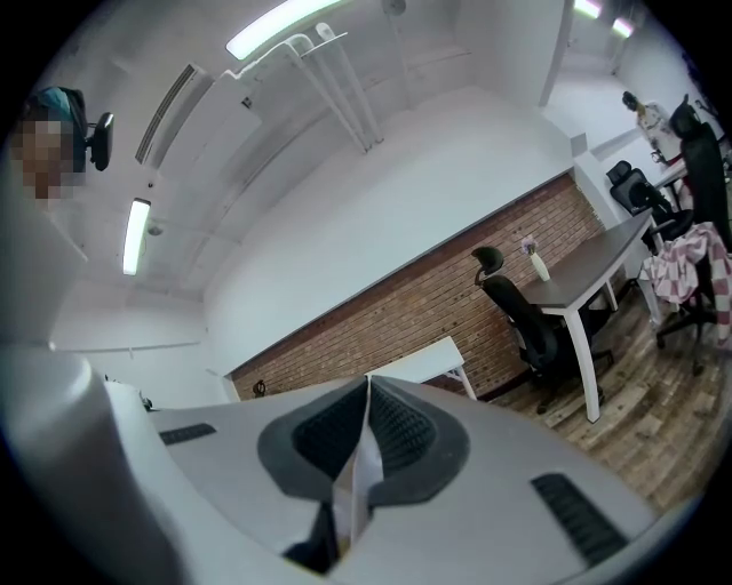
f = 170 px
Comparing pixel (222, 327) and pixel (463, 202), the more distant object is pixel (222, 327).
Between pixel (215, 253) and pixel (424, 257), the one that lies farther from the camera is pixel (215, 253).
The range from the camera to pixel (251, 239) is 221 centimetres.
Pixel (333, 330) appears at a camera distance of 180 centimetres.
Along the camera's viewing axis, pixel (309, 145) is 162 centimetres out.
A string stretched from pixel (215, 253) to pixel (251, 239) would measure 76 centimetres.
As the crow flies, pixel (333, 330) to pixel (463, 202) is 176 centimetres.
